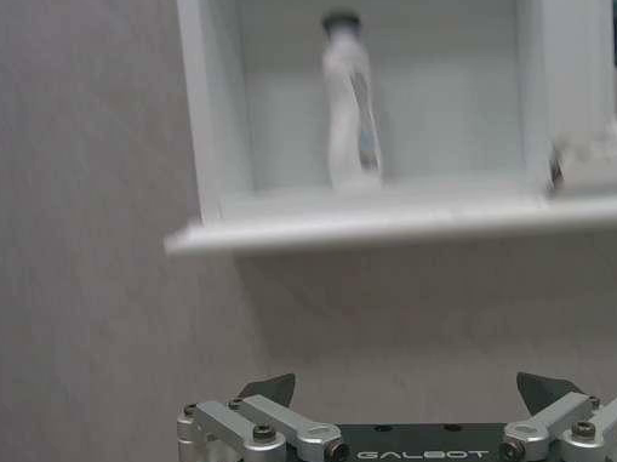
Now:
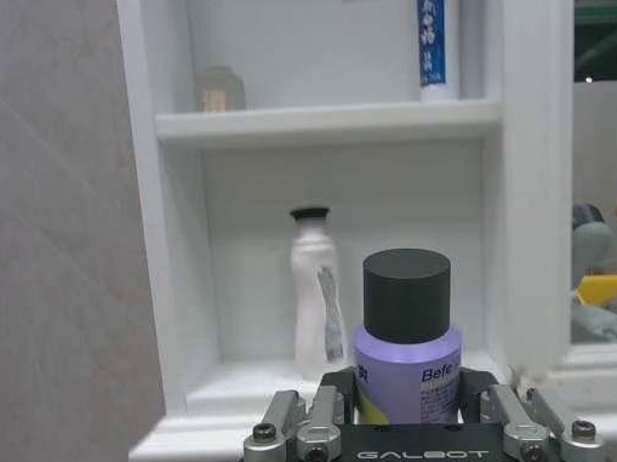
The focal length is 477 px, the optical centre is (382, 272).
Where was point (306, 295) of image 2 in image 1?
[339, 100]
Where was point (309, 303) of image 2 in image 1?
[343, 108]
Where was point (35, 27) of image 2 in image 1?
out of view
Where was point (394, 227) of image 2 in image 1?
[426, 55]
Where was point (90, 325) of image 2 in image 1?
[133, 178]
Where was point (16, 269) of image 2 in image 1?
[66, 127]
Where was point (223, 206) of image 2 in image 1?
[257, 46]
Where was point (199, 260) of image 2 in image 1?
[234, 87]
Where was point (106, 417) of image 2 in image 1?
[149, 272]
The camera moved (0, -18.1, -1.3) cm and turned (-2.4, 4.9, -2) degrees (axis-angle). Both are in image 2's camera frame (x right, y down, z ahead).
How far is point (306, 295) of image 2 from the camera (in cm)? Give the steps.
In image 1: (339, 100)
Lens distortion: small
Without the rotation = (339, 100) rotated by (2.4, -4.9, 2) degrees = (303, 73)
Disparity in y = 73 - 295 = -222 px
Pixels from centre = 73 - 272 = -199 px
Depth = (focal length × move down - pixels from centre × move ahead) / disparity = (477 × (-18.1) - (-199) × (-1.3)) / (-222) = (-8633.7 - 258.7) / (-222) = -8892.4 / (-222) = 40.1 cm
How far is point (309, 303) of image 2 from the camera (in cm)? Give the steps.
In image 1: (343, 108)
Lens distortion: small
Without the rotation = (343, 108) rotated by (2.4, -4.9, 2) degrees = (307, 81)
Disparity in y = 81 - 303 = -222 px
Pixels from centre = 81 - 272 = -191 px
Depth = (focal length × move down - pixels from centre × move ahead) / disparity = (477 × (-18.1) - (-191) × (-1.3)) / (-222) = (-8633.7 - 248.3) / (-222) = -8882 / (-222) = 40.0 cm
